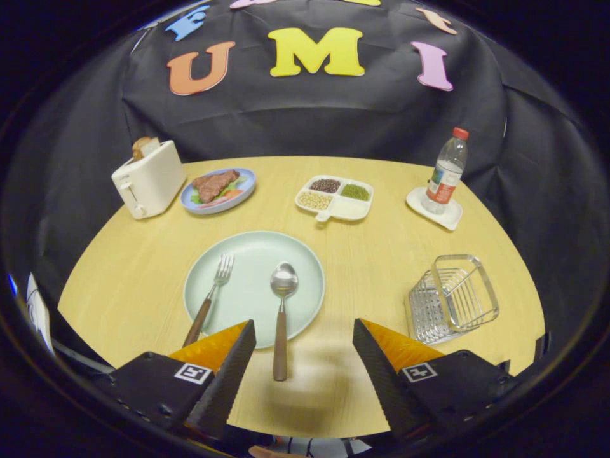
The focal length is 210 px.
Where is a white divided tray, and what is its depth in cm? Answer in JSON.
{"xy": [347, 208], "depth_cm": 40.4}
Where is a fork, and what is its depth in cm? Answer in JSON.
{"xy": [226, 259], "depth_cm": 31.5}
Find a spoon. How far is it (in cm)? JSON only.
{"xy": [283, 278], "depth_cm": 28.8}
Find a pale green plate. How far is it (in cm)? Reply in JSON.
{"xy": [246, 301], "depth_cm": 26.1}
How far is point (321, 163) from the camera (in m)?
0.613
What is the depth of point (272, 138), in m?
0.726
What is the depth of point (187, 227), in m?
0.396
